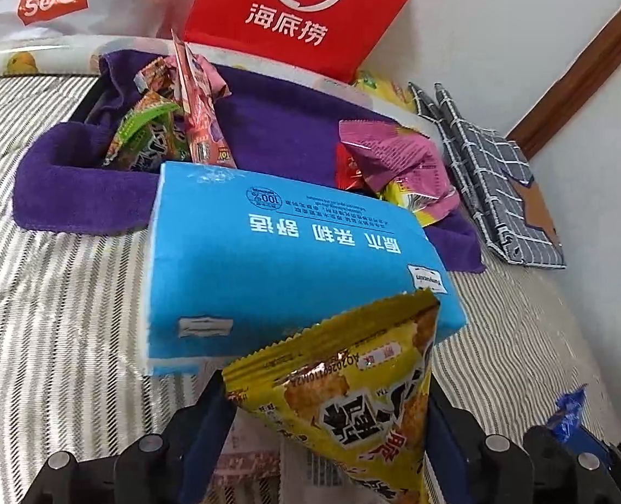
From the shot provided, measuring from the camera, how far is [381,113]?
0.39m

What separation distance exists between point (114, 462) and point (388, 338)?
81 mm

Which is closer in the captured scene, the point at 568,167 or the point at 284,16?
the point at 284,16

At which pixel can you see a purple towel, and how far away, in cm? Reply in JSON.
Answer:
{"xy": [275, 131], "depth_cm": 30.6}

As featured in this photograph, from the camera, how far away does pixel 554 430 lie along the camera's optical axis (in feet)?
0.44

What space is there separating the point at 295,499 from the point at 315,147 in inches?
11.26

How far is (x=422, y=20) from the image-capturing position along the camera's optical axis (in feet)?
1.41

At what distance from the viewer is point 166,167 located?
0.14m

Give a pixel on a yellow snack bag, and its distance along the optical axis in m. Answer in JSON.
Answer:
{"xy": [357, 403], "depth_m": 0.084}

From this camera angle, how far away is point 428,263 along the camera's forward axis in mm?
172

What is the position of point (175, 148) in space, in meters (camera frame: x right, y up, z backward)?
(-0.090, 0.072, -0.206)

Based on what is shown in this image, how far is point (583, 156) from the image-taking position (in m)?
0.50

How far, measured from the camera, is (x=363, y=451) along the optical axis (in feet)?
0.28

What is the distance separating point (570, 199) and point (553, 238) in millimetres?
152

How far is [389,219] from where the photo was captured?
18.1 cm

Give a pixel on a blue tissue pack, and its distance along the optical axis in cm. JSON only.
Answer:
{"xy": [286, 267], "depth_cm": 12.6}

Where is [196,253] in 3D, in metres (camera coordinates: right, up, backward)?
(-0.040, 0.000, -0.114)

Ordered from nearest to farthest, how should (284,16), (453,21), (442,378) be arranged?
(442,378) < (284,16) < (453,21)

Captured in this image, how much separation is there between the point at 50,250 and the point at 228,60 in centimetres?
25.7

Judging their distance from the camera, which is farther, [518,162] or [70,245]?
[518,162]
